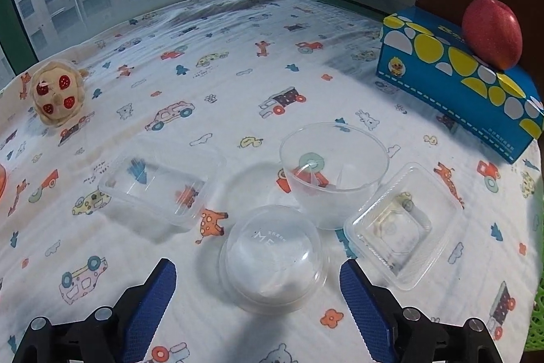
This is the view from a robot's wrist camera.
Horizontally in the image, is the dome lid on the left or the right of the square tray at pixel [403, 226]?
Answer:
Left
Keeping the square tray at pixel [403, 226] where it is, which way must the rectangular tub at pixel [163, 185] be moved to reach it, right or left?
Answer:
Right
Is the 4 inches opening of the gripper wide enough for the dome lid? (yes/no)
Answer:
Yes
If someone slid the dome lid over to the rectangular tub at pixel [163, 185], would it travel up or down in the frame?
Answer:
Up
